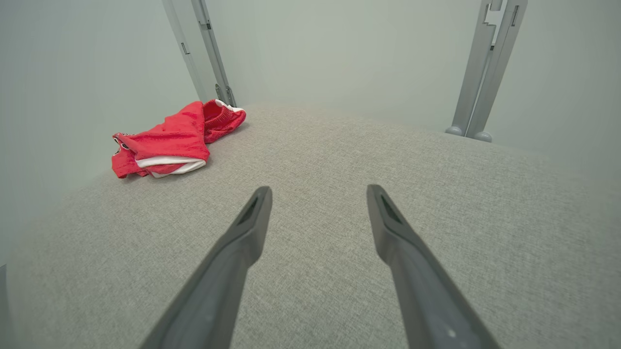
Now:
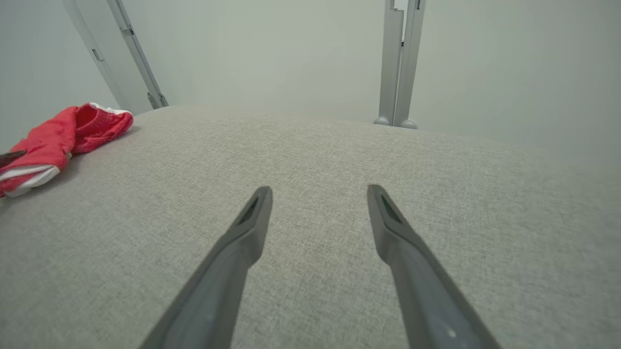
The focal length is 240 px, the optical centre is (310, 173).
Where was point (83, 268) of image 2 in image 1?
[265, 246]
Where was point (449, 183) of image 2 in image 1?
[574, 205]
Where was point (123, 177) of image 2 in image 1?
[260, 170]
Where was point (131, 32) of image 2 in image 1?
[208, 26]
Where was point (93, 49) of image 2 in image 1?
[182, 43]
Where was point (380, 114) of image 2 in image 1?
[453, 123]
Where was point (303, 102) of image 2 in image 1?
[373, 103]
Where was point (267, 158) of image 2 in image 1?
[389, 165]
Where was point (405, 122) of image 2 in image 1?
[480, 134]
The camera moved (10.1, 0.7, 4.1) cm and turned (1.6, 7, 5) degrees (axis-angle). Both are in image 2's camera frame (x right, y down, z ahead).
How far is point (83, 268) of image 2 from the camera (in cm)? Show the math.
Same point in image 1: (265, 246)
Lens distortion: too large to triangulate
Depth ≈ 16.2 cm
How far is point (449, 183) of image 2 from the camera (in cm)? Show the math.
Same point in image 1: (574, 205)
Lens distortion: too large to triangulate
Depth ≈ 19.1 cm
